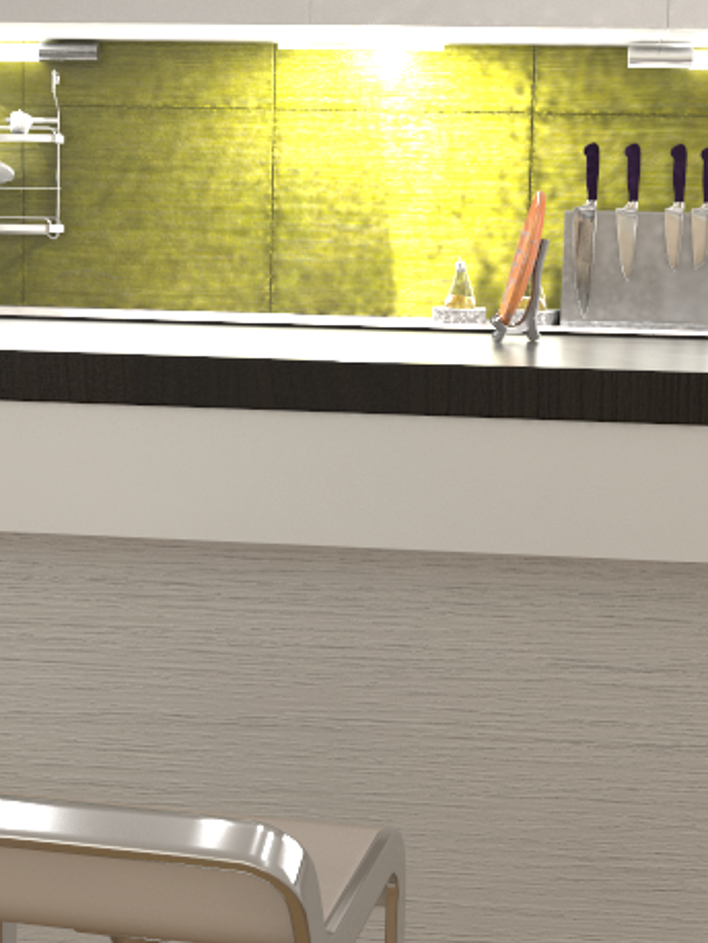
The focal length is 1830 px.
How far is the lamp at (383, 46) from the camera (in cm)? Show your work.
Endpoints: (277, 46), (445, 46)
True size ≈ 33.6 cm
Size in the image = 445 − 277 = 168 px
Distance from the camera = focal length × true size ÷ size in the image = 1830 × 33.6 ÷ 168 = 366.0 cm
